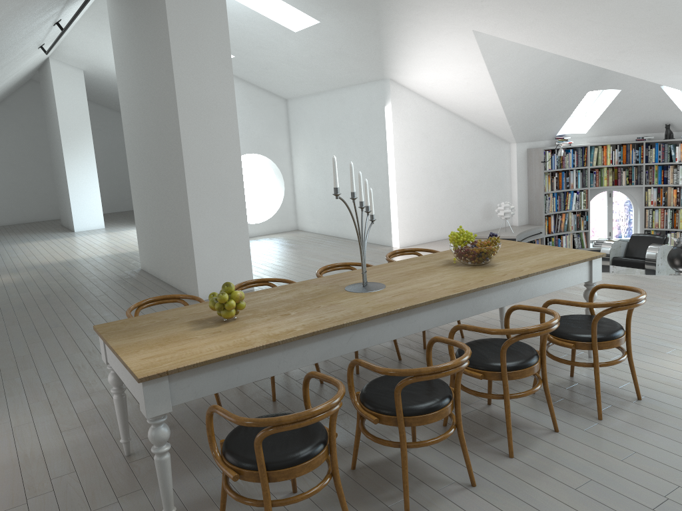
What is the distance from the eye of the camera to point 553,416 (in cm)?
339

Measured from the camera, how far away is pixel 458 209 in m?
9.94

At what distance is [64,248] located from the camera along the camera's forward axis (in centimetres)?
1185

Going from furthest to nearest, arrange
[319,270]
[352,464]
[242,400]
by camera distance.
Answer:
[319,270]
[242,400]
[352,464]

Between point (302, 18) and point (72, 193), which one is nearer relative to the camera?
point (302, 18)

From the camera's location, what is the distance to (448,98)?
29.7 feet

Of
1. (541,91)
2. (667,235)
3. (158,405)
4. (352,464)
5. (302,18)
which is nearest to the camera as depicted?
(158,405)

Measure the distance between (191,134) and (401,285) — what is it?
3.87 metres

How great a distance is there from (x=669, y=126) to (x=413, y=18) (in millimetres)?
5817

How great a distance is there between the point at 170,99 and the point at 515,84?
4675mm

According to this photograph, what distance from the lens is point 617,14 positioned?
5.54 m

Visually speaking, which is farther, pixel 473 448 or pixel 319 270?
pixel 319 270

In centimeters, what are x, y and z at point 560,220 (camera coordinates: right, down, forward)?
(396, -31, 1066)

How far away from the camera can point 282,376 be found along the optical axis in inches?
178

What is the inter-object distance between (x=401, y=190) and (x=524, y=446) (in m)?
6.27

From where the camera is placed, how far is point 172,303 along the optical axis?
6.91 m

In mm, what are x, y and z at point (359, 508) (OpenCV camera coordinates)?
(88, 1298, 2833)

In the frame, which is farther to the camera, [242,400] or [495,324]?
[495,324]

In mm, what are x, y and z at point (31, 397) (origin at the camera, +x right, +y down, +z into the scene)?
(-2333, 1206, 4451)

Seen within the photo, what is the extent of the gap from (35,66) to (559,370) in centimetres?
1346

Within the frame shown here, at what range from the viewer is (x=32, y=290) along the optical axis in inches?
322

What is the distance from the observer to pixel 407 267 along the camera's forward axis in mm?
4283

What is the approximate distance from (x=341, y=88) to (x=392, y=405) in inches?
314
